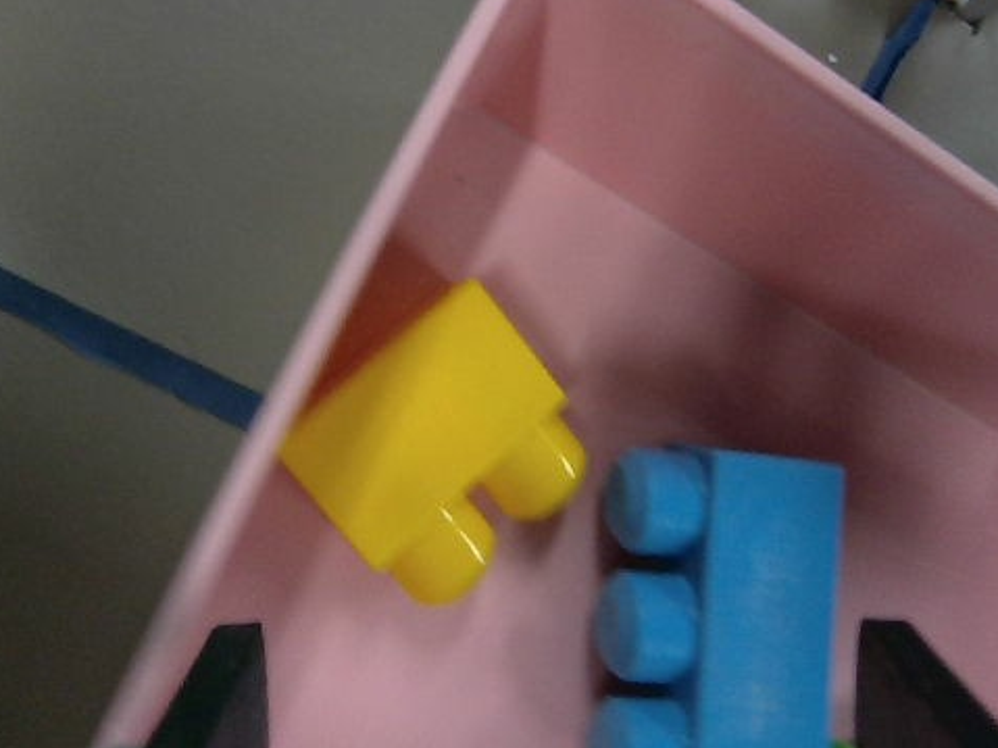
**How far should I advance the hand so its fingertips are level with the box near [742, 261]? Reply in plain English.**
The remaining forward travel before the fingers are even with the box near [742, 261] is 0.14 m.

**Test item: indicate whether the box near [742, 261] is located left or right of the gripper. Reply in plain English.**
Relative to the end effector, the box near [742, 261] falls on the right.

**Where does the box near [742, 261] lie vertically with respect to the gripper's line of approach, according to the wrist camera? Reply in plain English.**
In the gripper frame, the vertical correction needed to align with the box near [742, 261] is 0.05 m up.

